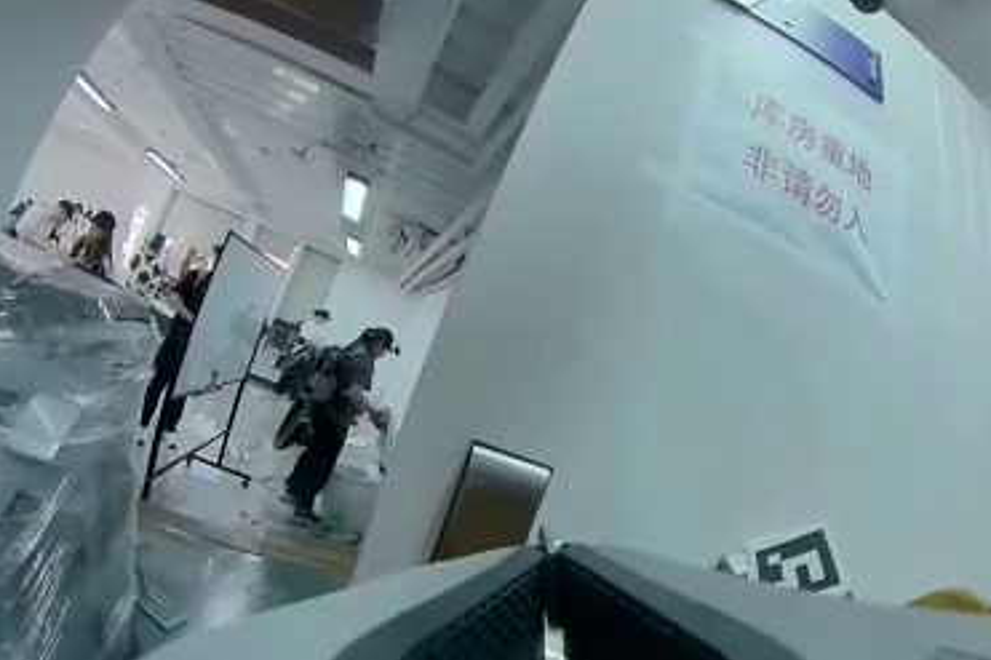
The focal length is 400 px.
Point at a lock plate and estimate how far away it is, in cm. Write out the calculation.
Pixel: (490, 498)
Opposite edges: (452, 499), (535, 528)
Size in pixels = sqrt((535 - 452)**2 + (528 - 499)**2) = 88 px
Physical size ~ 7.0 cm
Distance = focal length * physical size / size in pixels = 400 * 7.0 / 88 = 31.8 cm
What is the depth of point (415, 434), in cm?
31.1
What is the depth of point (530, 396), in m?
0.324
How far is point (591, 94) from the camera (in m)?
0.344
